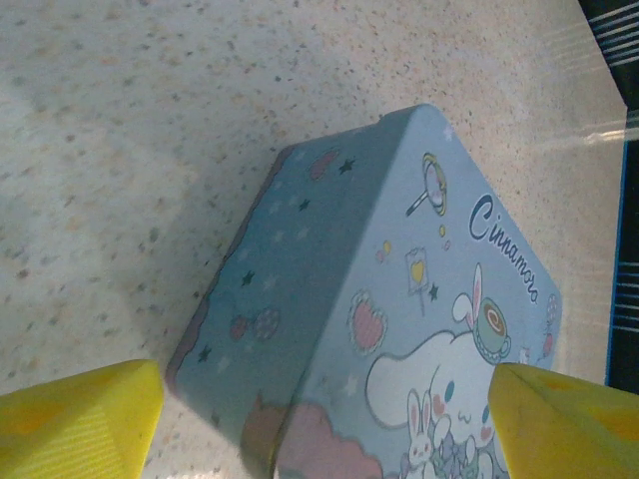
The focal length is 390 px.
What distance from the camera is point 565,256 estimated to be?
46.0 centimetres

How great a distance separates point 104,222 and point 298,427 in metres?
0.095

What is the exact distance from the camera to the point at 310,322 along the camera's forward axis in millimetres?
106

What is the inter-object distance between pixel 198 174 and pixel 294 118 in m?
0.058

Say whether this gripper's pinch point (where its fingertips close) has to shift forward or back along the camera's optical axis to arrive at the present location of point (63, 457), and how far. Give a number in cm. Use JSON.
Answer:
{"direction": "back", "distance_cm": 3.3}

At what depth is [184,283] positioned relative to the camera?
0.502 ft

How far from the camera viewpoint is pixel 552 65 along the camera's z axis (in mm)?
422

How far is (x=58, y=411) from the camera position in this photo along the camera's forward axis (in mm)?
68

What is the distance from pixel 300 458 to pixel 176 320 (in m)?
0.078

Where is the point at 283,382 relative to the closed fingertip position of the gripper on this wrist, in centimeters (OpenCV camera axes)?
(-1.1, 0.3, 0.8)

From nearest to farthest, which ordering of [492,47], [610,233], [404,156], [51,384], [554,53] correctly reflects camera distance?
[51,384], [404,156], [492,47], [554,53], [610,233]

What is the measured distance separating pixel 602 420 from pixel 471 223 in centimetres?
9.3

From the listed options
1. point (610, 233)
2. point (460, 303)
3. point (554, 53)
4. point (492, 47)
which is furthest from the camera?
point (610, 233)

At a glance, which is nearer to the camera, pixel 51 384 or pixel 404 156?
pixel 51 384

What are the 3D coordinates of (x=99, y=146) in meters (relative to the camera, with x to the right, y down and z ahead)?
(-0.076, -0.032, 0.132)

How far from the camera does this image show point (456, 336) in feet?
0.479

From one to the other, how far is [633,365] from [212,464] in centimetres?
73.4

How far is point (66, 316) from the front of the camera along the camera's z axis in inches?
4.99

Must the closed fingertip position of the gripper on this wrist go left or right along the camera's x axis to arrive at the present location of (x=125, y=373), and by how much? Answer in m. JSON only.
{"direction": "left", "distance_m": 0.042}

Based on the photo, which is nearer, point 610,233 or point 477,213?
point 477,213

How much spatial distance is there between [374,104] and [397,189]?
124 millimetres

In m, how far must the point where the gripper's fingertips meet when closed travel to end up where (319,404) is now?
0.011

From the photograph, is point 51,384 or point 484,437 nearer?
point 51,384

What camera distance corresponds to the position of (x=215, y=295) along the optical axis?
15.2cm

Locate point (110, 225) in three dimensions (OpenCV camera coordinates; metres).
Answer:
(-0.073, -0.005, 0.135)

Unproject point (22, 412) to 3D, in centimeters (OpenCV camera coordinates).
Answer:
(-5.3, 3.1, 6.9)

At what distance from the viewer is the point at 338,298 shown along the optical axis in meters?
0.104
